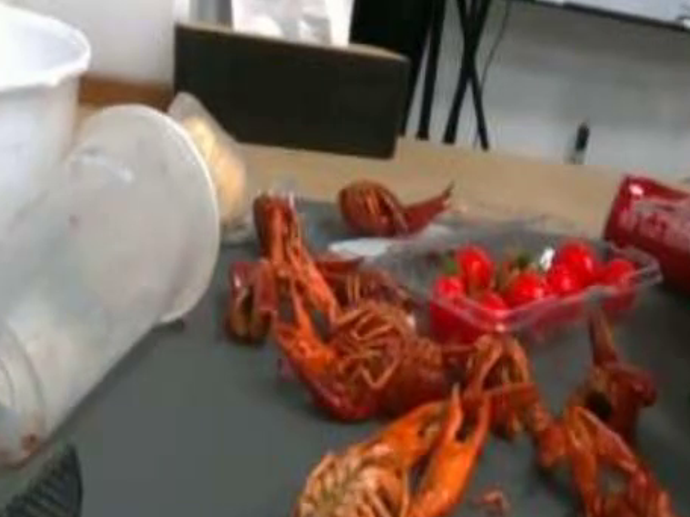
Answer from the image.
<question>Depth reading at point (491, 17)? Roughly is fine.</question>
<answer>289 cm</answer>
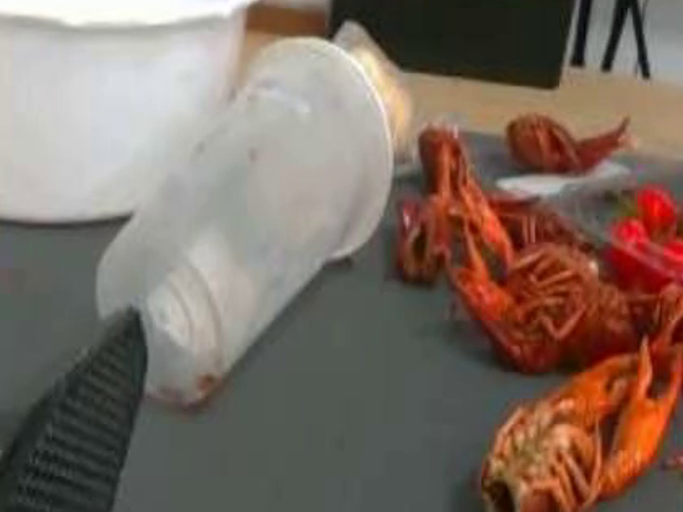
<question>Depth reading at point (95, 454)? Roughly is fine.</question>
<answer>10 cm</answer>
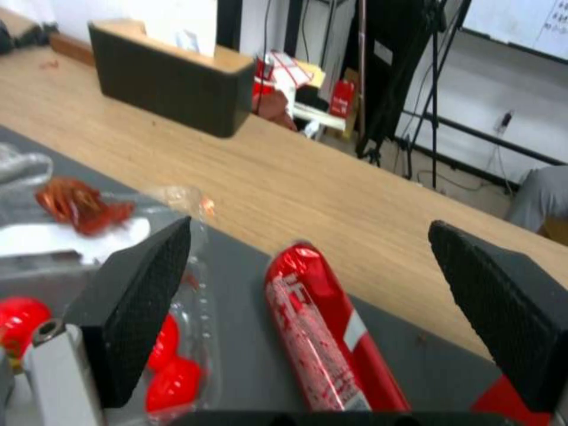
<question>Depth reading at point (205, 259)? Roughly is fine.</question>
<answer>25 cm</answer>
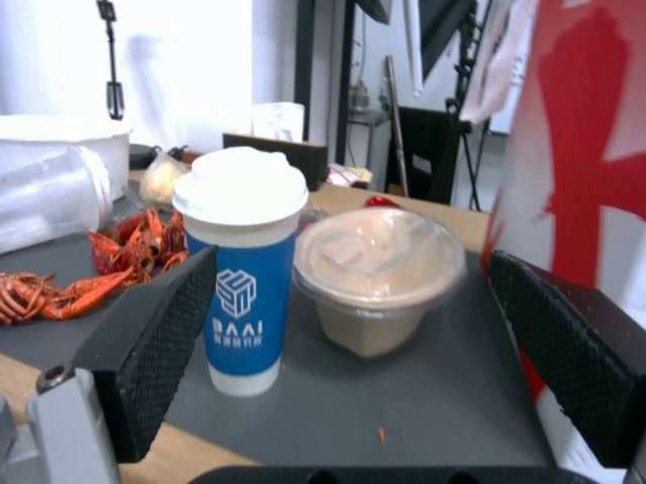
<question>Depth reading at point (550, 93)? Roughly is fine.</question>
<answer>26 cm</answer>
